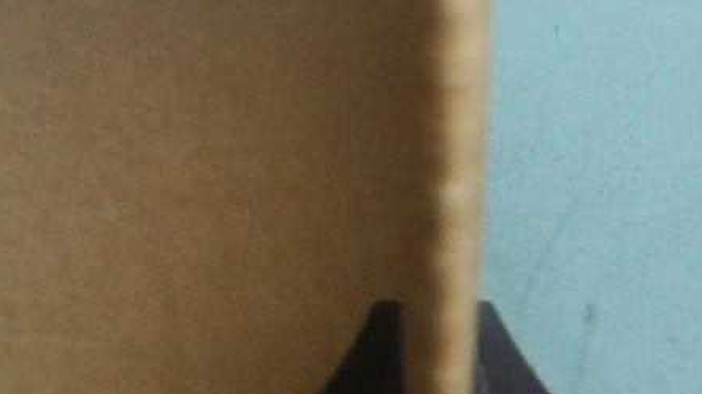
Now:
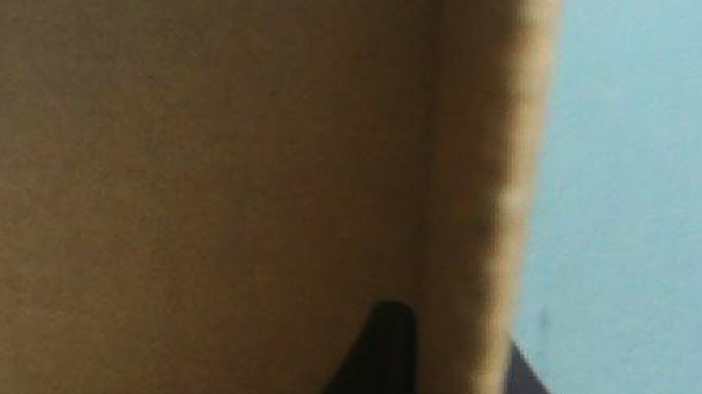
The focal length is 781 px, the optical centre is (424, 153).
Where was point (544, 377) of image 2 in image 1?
[568, 371]
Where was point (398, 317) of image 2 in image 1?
on the gripper
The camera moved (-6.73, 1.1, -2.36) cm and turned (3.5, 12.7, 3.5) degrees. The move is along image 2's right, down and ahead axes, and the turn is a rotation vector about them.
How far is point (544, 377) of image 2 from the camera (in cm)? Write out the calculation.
In image 1: (568, 371)
Lens distortion: small
Corrected for the turn = (568, 371) rotated by (-3.5, -12.7, -3.5) degrees = (409, 415)
Shift in x = 409 - 544 = -135 px
Pixels from centre = 409 - 424 = -15 px
Depth = (focal length * move right - pixels from centre * move ahead) / shift = (781 * (-6.73) - (-15) * (-2.36)) / (-135) = (-5256.13 - 35.4) / (-135) = -5291.53 / (-135) = 39.2 cm
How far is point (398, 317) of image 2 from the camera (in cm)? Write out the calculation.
In image 1: it moves with the camera, so can't triangulate
Depth: about 11.1 cm
